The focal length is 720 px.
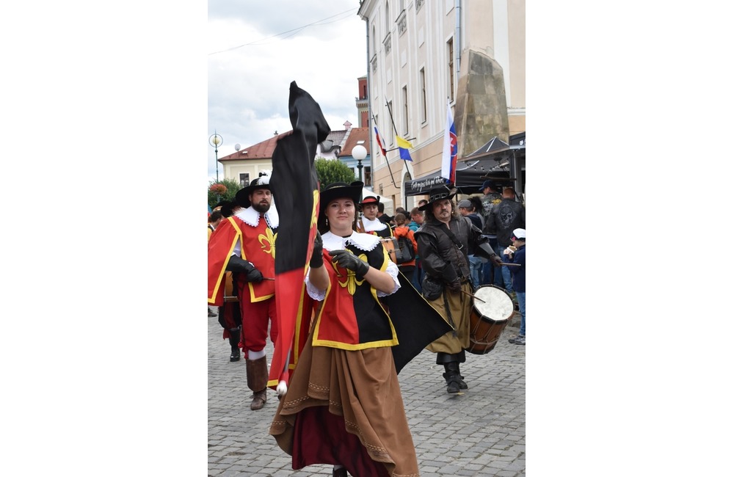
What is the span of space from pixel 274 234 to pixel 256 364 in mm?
1118

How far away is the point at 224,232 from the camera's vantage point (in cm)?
617

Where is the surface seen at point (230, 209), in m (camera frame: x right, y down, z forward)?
(-1.49, -0.32, 7.82)

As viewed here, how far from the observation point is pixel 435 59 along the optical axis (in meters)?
18.9

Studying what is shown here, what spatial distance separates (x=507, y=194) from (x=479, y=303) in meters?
3.91

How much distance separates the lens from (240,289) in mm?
6250

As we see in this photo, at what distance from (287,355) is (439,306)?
3849mm

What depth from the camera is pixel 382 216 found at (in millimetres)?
12078

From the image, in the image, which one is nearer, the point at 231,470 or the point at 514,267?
the point at 231,470

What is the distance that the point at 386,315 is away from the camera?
12.8 feet

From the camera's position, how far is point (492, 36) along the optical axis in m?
15.3

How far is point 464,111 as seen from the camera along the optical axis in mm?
15594

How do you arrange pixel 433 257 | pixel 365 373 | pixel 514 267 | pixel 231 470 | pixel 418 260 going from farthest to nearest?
pixel 418 260 → pixel 514 267 → pixel 433 257 → pixel 231 470 → pixel 365 373

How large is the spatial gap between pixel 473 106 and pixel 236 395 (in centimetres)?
1052

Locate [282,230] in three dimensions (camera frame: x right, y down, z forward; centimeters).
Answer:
(-31, -3, 260)

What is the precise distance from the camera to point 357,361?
12.1ft

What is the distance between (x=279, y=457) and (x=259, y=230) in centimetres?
219

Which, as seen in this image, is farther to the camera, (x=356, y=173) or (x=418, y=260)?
(x=356, y=173)

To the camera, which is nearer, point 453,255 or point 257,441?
point 257,441

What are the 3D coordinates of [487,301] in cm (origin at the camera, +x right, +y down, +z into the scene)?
(105, 54, 621)

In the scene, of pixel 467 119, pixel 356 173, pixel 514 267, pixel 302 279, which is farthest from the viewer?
pixel 356 173

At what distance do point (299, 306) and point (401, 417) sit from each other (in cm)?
82

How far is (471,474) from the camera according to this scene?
4.20 m
